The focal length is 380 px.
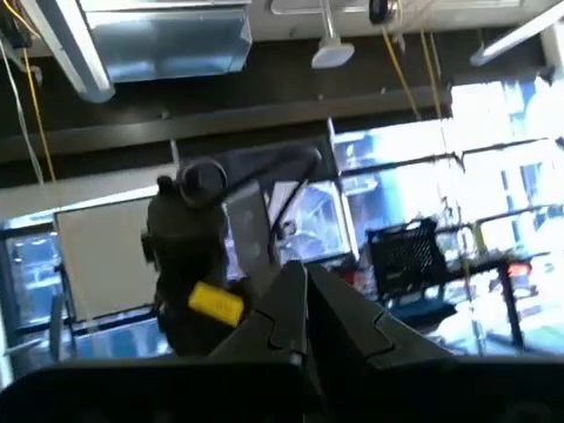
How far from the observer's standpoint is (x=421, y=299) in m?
2.995

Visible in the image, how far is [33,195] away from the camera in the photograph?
3300mm

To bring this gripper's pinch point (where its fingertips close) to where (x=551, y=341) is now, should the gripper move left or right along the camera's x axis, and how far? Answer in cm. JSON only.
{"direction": "right", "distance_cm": 202.9}

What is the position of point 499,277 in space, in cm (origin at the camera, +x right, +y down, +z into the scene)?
(171.0, 52.2, 299.3)

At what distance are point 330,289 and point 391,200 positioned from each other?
3971mm

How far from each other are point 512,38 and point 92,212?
4.554 metres

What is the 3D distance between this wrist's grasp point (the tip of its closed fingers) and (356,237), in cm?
373.3

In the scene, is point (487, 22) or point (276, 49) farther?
point (487, 22)

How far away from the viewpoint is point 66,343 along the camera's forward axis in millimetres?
2796

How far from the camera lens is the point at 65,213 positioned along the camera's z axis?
3.062 metres

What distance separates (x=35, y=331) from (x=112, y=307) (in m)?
0.796

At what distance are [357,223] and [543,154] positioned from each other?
2242 mm

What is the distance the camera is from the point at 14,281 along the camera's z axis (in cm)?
321.6

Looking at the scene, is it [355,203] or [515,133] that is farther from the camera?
[515,133]

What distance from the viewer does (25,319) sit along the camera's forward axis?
3.208 metres

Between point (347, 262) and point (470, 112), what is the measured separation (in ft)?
7.856

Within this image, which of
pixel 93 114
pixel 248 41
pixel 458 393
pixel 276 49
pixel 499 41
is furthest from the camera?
pixel 499 41

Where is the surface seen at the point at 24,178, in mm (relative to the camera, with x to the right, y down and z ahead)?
(-2265, -294, 3291)

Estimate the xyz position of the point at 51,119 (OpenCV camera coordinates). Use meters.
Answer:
(-2.044, -0.816, 3.321)

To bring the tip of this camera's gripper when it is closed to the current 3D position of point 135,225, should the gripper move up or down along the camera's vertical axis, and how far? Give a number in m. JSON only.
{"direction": "down", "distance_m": 0.095}

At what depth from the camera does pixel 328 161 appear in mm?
3819

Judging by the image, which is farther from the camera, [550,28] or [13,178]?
[550,28]

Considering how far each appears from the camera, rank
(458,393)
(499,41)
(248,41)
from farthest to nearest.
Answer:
(499,41)
(248,41)
(458,393)

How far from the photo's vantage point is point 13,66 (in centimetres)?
327.8

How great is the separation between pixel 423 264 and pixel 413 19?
270.0 cm

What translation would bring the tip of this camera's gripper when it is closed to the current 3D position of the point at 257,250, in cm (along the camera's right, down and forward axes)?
(-8.9, 11.1, 115.1)

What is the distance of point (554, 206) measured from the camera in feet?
13.352
